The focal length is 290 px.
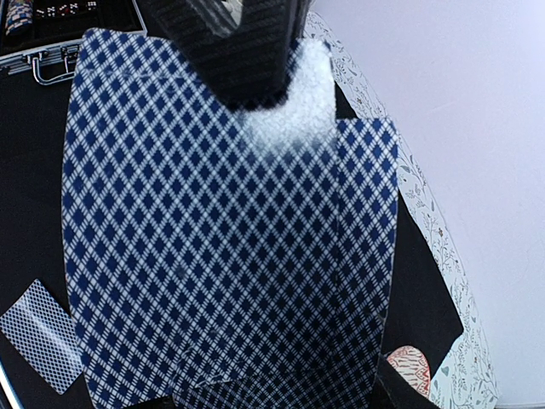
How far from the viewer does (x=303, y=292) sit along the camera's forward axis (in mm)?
65

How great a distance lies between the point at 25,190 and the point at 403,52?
0.671m

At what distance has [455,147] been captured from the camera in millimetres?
493

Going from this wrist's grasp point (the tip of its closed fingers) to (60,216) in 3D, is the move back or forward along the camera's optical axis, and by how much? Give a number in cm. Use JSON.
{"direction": "forward", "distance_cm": 12.7}

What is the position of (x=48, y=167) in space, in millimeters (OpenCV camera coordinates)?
(-225, -35, 227)

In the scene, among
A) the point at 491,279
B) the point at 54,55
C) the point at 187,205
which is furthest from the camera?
the point at 491,279

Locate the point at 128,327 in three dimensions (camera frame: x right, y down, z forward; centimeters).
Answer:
(-3.0, 2.6, 5.1)

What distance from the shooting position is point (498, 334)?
0.474 m

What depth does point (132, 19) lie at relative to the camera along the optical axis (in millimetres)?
312

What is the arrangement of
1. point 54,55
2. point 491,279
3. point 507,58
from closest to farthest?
1. point 54,55
2. point 507,58
3. point 491,279

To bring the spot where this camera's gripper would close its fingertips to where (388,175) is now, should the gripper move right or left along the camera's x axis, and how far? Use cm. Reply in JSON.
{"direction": "right", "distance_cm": 2.5}

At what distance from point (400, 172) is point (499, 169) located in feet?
0.663

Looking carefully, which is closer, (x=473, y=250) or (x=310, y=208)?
(x=310, y=208)

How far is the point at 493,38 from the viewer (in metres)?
0.361

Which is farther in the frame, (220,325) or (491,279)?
(491,279)

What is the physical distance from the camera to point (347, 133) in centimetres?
6.2

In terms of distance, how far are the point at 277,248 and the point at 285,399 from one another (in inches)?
1.71

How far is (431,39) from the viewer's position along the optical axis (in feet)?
1.497

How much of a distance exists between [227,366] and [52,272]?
23.3 cm

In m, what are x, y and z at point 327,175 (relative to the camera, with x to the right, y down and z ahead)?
(0.012, -0.006, 0.063)

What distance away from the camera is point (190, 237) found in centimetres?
5.7

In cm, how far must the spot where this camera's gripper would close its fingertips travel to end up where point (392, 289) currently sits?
35.0

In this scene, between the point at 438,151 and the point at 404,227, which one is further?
the point at 438,151

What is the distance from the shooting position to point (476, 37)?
0.384 meters

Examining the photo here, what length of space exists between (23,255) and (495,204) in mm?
706

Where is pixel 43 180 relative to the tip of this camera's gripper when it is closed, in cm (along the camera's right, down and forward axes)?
(-22.6, -7.4, 12.7)

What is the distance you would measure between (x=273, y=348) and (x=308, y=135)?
50 mm
